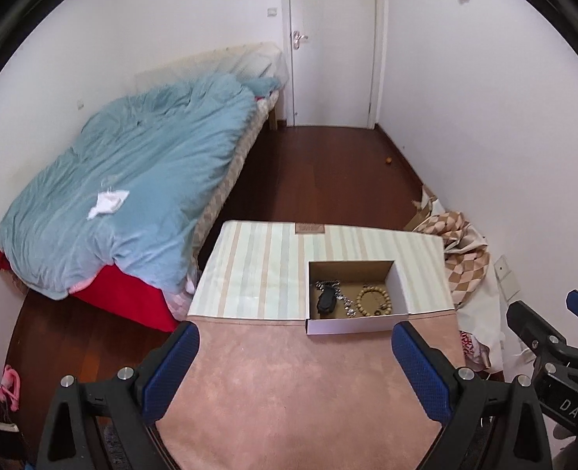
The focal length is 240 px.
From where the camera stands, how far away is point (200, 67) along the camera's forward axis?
176.3 cm

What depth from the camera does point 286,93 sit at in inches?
83.31

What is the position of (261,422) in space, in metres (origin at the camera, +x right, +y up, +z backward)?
(-0.046, -0.300, -0.297)

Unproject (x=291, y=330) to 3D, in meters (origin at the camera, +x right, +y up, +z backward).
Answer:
(0.005, -0.177, -0.419)

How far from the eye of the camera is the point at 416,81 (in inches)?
49.87

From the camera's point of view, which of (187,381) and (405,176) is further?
(405,176)

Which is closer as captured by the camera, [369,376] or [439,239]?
[369,376]

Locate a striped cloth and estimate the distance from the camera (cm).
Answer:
(260,273), 51.6 cm

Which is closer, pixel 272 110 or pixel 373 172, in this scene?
pixel 373 172

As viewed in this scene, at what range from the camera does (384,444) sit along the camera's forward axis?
0.827 feet

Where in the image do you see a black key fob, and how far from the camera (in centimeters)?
(326, 302), 39.9 centimeters

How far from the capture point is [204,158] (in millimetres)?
692

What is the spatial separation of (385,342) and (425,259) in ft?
0.818

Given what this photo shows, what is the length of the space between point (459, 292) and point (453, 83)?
106.8 centimetres

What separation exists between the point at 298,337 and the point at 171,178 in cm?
48.6

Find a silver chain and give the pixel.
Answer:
(345, 300)

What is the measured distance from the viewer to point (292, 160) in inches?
70.84

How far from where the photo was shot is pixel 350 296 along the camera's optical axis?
463 mm

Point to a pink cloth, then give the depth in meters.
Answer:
(292, 399), 0.328 meters

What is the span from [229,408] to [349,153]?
1.946m

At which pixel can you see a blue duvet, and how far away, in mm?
(135,183), 517 mm

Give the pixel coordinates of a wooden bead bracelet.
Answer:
(373, 300)

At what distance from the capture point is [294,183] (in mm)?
1568
